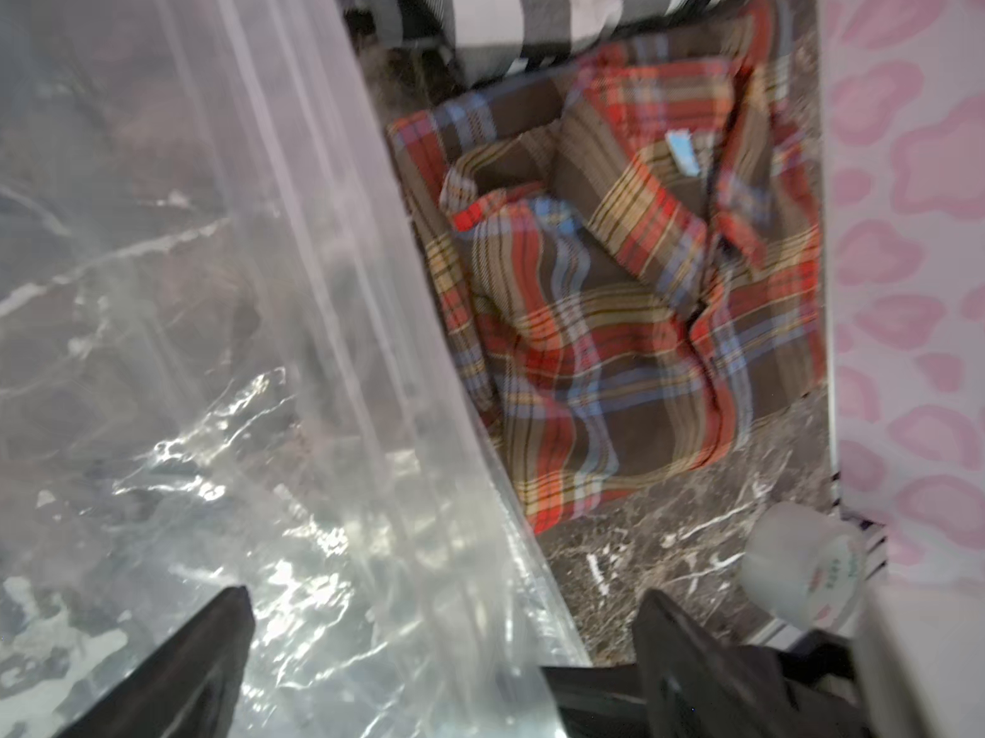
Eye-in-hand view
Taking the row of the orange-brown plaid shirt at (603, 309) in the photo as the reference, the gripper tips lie below it.
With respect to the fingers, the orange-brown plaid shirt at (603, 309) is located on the right.
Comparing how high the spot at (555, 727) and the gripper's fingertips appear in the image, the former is lower.
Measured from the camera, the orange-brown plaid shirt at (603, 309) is 24 centimeters away.
